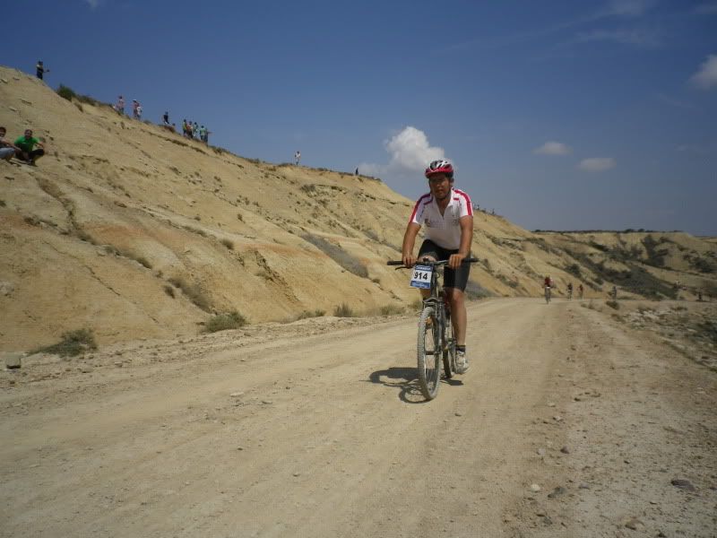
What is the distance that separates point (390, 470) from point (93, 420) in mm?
2763

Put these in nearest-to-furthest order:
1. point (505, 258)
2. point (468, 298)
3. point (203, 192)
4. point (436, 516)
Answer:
1. point (436, 516)
2. point (203, 192)
3. point (468, 298)
4. point (505, 258)

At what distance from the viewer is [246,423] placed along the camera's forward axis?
383 cm

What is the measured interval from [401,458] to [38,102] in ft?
83.0

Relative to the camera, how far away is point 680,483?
106 inches

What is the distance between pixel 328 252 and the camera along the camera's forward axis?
841 inches

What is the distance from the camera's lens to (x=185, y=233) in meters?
14.0

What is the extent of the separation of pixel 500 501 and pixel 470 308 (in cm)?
1827

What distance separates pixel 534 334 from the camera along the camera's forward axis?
9.78 meters

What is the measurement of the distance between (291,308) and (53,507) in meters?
11.9

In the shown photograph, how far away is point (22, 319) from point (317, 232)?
17.8 m

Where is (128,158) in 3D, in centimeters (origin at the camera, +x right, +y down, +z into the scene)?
(-1096, -528, 2062)

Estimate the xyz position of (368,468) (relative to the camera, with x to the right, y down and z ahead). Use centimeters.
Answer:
(7, 141, 306)

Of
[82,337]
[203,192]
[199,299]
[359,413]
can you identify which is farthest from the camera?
[203,192]

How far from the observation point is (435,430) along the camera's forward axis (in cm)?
374

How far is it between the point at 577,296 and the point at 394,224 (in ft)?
76.3

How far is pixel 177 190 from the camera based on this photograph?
20016 mm

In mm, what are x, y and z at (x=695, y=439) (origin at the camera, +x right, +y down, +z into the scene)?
(2634, 1333, 3375)

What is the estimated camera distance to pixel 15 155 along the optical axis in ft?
43.2

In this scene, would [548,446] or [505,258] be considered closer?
[548,446]

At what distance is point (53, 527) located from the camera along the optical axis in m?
2.34

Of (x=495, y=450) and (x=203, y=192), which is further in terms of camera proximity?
(x=203, y=192)

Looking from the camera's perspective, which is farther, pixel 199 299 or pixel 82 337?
pixel 199 299
